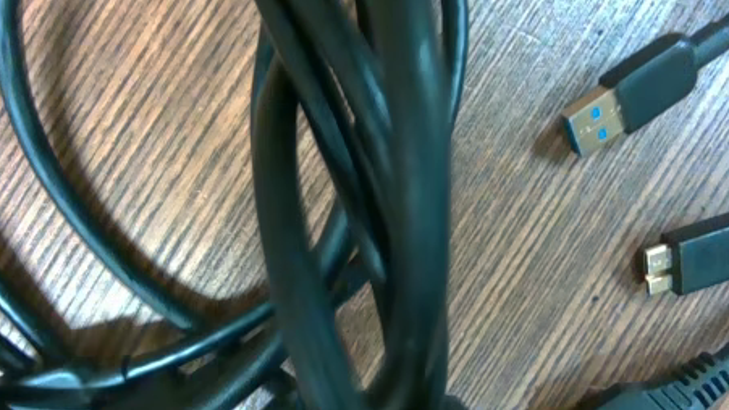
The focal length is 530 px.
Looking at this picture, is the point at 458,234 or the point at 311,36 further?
the point at 458,234

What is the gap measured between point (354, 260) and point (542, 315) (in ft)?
0.165

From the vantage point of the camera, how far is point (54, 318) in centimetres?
12.2

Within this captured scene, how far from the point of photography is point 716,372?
11.8 cm

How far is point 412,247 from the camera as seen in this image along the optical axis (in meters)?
0.074

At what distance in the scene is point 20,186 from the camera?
0.123 metres

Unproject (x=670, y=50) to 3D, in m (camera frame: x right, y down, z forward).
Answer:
(0.069, -0.035, 0.118)

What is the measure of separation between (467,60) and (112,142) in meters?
0.086

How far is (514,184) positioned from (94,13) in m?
0.107

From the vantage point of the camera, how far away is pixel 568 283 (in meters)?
0.127

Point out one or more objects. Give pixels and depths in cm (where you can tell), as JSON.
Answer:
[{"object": "cables", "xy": [390, 184]}, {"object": "smaller silvery-tipped plug", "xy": [694, 252], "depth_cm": 11.6}, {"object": "blue insert", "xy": [595, 113], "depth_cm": 12.2}]

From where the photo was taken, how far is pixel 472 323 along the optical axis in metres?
0.126

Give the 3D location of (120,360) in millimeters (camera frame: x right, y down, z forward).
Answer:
(-55, 36, 118)

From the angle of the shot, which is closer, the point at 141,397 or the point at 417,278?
the point at 417,278

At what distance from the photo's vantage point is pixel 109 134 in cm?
12.4

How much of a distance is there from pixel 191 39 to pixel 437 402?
0.098m

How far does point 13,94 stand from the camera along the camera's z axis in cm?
11.8
